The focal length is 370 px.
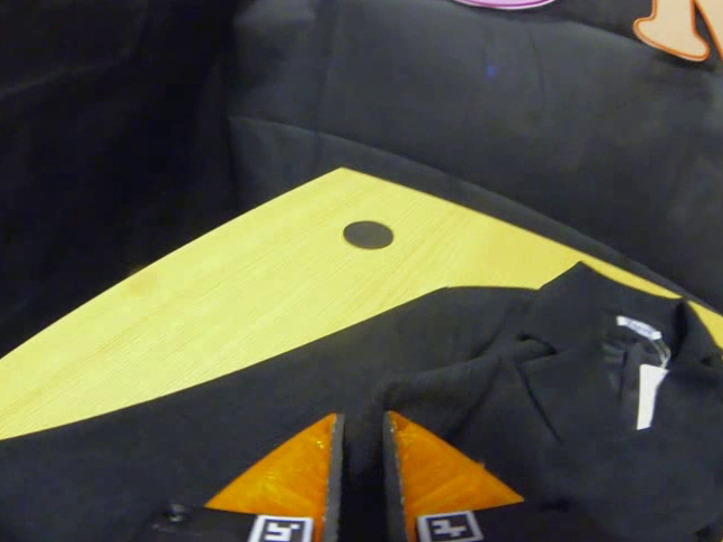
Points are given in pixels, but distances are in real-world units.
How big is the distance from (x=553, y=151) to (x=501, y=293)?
35.7 cm

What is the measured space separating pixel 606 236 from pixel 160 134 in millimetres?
837

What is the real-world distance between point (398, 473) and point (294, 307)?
0.602 feet

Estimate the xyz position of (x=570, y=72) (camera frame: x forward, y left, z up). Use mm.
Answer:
(403, -306, 337)

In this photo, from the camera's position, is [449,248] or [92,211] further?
[92,211]

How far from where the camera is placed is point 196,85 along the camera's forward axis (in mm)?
624

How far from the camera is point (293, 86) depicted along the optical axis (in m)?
0.636

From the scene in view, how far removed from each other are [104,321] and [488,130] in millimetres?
583

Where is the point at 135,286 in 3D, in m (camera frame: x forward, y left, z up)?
(0.268, 0.190, -0.012)

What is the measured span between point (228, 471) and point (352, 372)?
9.9cm

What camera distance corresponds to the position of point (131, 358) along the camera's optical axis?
20.5cm

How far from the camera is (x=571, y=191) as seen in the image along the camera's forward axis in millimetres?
498

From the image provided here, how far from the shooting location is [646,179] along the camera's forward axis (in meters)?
0.409

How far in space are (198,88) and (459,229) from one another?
64.2 centimetres

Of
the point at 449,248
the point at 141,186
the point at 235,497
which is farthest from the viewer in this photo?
the point at 141,186

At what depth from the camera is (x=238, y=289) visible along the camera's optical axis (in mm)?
272

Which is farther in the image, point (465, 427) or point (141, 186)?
point (141, 186)

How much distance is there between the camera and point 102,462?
13.7cm

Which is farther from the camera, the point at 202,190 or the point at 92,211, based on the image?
the point at 202,190

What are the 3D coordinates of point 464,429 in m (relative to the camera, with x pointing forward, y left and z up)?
(0.185, -0.059, -0.101)

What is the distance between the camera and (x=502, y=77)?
465 mm

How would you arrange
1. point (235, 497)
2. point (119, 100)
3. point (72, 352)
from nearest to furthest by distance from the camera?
point (235, 497)
point (72, 352)
point (119, 100)

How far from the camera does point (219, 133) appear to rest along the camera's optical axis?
74.6 centimetres
